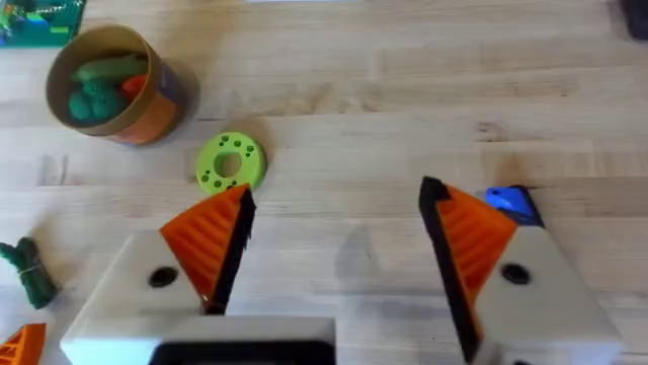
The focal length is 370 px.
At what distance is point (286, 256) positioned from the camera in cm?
45.4

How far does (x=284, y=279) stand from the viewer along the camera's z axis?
1.465 ft

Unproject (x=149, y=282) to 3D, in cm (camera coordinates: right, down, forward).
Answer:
(-5.6, 3.3, 11.5)

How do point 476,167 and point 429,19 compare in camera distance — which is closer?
point 476,167

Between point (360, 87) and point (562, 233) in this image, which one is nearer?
point (562, 233)

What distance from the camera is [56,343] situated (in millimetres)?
470

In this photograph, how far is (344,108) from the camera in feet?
1.61

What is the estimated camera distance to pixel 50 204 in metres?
0.52

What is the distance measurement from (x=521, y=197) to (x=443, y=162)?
0.10 meters

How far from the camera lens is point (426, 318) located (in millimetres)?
413

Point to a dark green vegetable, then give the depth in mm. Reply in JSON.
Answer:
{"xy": [28, 273], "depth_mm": 482}

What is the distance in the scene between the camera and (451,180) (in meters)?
0.45

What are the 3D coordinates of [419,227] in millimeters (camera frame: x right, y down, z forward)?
(108, 59, 439)

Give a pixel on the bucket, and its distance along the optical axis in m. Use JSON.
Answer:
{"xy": [111, 86], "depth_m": 0.448}

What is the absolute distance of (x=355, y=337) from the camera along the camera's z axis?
1.375 feet

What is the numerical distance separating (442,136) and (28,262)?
0.57 m

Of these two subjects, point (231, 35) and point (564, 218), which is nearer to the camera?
point (564, 218)

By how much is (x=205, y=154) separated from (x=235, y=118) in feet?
0.22

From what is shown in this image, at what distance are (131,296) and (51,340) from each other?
1.635 ft
